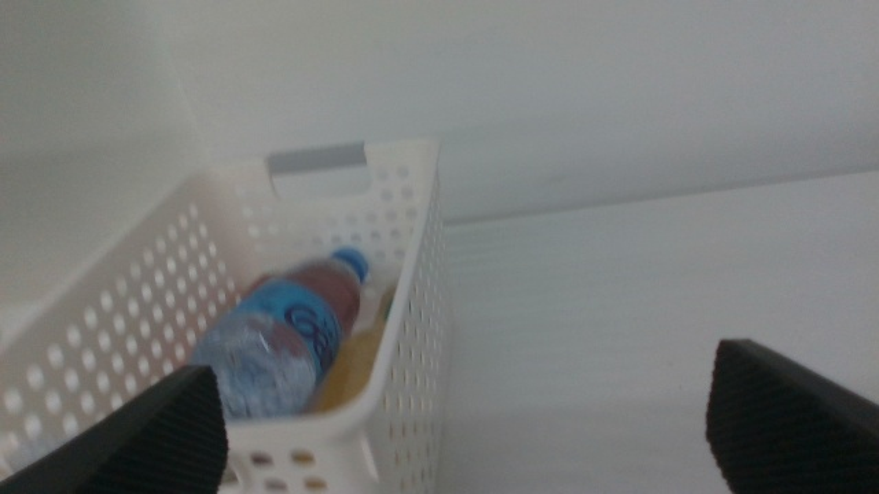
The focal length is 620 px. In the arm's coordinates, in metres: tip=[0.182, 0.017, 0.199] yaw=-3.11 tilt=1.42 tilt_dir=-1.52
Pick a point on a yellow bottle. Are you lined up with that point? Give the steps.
Yellow bottle: pixel (352, 371)
Spot straight below the gripper: below the picture
Gap right in the picture ≈ -0.073 m
Gap up in the picture ≈ 0.171 m
Picture right, in the arm's axes = (cos(yaw), sin(yaw)) = (cos(-3.11), sin(-3.11)) = (-1.000, -0.032)
Picture up, in the arm's axes = (-sin(yaw), cos(yaw)) = (0.032, -1.000)
Move = gap right × picture right + gap up × picture up = -0.073 × (-1.000, -0.032) + 0.171 × (0.032, -1.000) = (0.078, -0.169) m
Target = tip + move = (0.182, 0.017) + (0.078, -0.169) = (0.260, -0.152) m
Distance to move = √(0.078² + (-0.169)²) = 0.186 m
Lined up (within 0.02 m)? 0.186 ≥ 0.02, so no
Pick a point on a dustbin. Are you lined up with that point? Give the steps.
Dustbin: pixel (411, 316)
Spot straight below the gripper: below the picture
Gap right in the picture ≈ -0.028 m
Gap up in the picture ≈ 0.130 m
Picture right, in the arm's axes = (cos(yaw), sin(yaw)) = (cos(-3.11), sin(-3.11)) = (-1.000, -0.032)
Picture up, in the arm's axes = (-sin(yaw), cos(yaw)) = (0.032, -1.000)
Move = gap right × picture right + gap up × picture up = -0.028 × (-1.000, -0.032) + 0.130 × (0.032, -1.000) = (0.032, -0.129) m
Target = tip + move = (0.182, 0.017) + (0.032, -0.129) = (0.214, -0.112) m
Distance to move = √(0.032² + (-0.129)²) = 0.133 m
Lined up (within 0.02 m)? 0.133 ≥ 0.02, so no
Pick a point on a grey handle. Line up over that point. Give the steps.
Grey handle: pixel (316, 159)
Spot straight below the gripper: below the picture
Gap right in the picture ≈ -0.101 m
Gap up in the picture ≈ 0.323 m
Picture right, in the arm's axes = (cos(yaw), sin(yaw)) = (cos(-3.11), sin(-3.11)) = (-1.000, -0.032)
Picture up, in the arm's axes = (-sin(yaw), cos(yaw)) = (0.032, -1.000)
Move = gap right × picture right + gap up × picture up = -0.101 × (-1.000, -0.032) + 0.323 × (0.032, -1.000) = (0.111, -0.320) m
Target = tip + move = (0.182, 0.017) + (0.111, -0.320) = (0.293, -0.303) m
Distance to move = √(0.111² + (-0.320)²) = 0.339 m
Lined up to begin with (within 0.02 m)? 0.339 ≥ 0.02, so no
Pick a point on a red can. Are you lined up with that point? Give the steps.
Red can: pixel (261, 287)
Spot straight below the gripper: below the picture
Gap right in the picture ≈ -0.121 m
Gap up in the picture ≈ 0.210 m
Picture right, in the arm's axes = (cos(yaw), sin(yaw)) = (cos(-3.11), sin(-3.11)) = (-1.000, -0.032)
Picture up, in the arm's axes = (-sin(yaw), cos(yaw)) = (0.032, -1.000)
Move = gap right × picture right + gap up × picture up = -0.121 × (-1.000, -0.032) + 0.210 × (0.032, -1.000) = (0.128, -0.206) m
Target = tip + move = (0.182, 0.017) + (0.128, -0.206) = (0.310, -0.189) m
Distance to move = √(0.128² + (-0.206)²) = 0.243 m
Lined up (within 0.02 m)? 0.243 ≥ 0.02, so no
